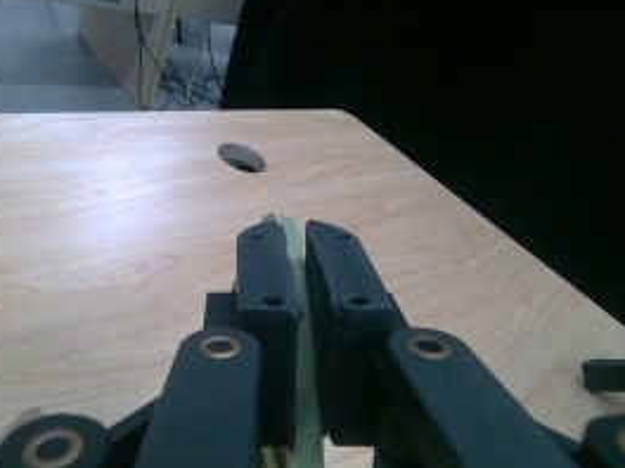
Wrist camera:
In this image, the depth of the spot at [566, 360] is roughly 17.6 inches.
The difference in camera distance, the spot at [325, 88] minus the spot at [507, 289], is 38.3 inches.
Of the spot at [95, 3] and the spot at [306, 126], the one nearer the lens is the spot at [306, 126].
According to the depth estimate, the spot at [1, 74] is 57.5 inches from the camera.
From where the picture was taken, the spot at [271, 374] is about 3.1 inches away.
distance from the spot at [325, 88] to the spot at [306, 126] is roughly 35.8 inches
